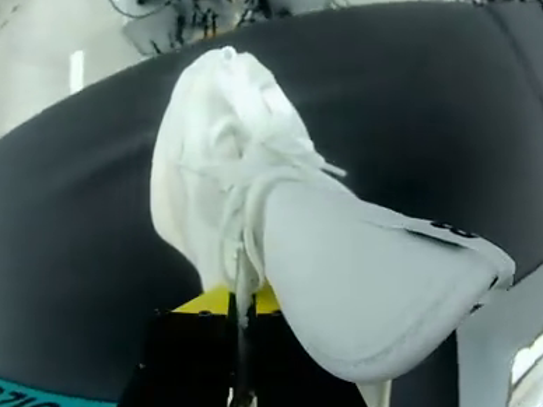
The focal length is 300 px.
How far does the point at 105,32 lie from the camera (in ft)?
3.840

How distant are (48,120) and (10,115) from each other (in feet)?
5.120

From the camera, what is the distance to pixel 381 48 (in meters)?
0.277

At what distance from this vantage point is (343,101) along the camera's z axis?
10.75 inches

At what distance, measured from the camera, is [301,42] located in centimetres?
28.3

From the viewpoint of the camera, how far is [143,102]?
28.8cm

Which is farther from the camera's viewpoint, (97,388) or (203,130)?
(97,388)

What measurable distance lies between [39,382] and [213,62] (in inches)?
18.23

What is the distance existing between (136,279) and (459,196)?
33.4 cm

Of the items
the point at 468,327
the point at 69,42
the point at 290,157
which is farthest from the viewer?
the point at 69,42

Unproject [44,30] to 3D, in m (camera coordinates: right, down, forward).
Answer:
(-1.459, -1.086, 1.231)

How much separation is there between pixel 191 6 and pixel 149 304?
3.369 feet

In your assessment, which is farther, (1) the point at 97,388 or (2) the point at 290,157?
(1) the point at 97,388

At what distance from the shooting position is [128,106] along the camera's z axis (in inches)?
11.39

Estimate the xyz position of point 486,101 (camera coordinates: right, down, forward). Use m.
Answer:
(0.254, -0.108, 0.263)

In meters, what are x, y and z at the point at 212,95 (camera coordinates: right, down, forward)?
(-0.032, -0.058, 0.149)

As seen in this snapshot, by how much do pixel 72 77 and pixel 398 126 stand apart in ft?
5.090

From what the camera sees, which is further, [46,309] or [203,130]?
[46,309]

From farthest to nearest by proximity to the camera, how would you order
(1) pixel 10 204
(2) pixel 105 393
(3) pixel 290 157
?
(1) pixel 10 204, (2) pixel 105 393, (3) pixel 290 157

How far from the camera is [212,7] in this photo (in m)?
0.952

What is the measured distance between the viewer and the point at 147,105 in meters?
0.287

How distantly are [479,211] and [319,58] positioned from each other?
234 millimetres

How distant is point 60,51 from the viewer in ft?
3.905
